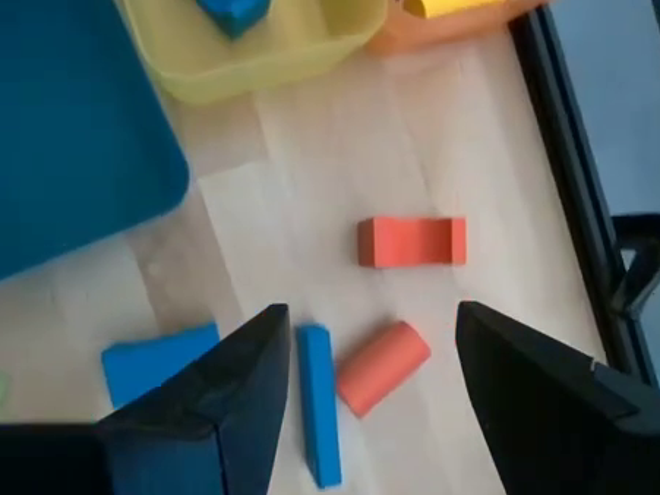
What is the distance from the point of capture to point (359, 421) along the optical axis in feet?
1.00

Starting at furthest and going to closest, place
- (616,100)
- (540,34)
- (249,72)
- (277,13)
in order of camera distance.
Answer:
(616,100)
(540,34)
(277,13)
(249,72)

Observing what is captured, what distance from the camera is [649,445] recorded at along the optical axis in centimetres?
5.2

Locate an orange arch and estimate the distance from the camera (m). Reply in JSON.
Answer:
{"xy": [410, 240], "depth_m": 0.302}

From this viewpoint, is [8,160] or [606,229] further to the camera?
[606,229]

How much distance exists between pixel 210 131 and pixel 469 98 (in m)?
0.18

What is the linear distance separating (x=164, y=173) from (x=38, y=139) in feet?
0.23

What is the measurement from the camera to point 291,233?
0.30m

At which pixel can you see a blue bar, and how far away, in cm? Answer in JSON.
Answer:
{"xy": [318, 406], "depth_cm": 27.0}

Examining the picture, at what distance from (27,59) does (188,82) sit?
0.364 feet

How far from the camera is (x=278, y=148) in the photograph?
0.972 ft

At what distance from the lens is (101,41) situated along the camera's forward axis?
27.1 centimetres

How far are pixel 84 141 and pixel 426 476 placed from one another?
0.30 meters

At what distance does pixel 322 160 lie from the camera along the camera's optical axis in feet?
0.99

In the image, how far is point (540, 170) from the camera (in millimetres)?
345

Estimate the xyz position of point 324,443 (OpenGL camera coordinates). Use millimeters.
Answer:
(-3, -111, -271)

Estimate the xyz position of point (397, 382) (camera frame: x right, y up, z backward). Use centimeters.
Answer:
(4.0, -8.1, -28.5)

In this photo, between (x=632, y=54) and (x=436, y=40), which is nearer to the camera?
(x=436, y=40)

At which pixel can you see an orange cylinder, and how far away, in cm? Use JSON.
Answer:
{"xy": [379, 365], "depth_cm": 28.4}

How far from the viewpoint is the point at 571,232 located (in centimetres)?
34.9
